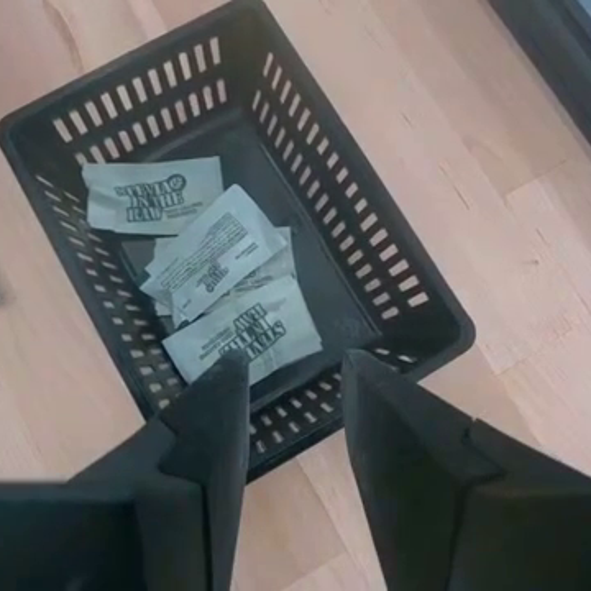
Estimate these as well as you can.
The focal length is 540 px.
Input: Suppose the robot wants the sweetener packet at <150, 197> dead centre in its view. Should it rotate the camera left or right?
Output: Left.
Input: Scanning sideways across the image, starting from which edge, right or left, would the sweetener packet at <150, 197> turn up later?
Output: Right.
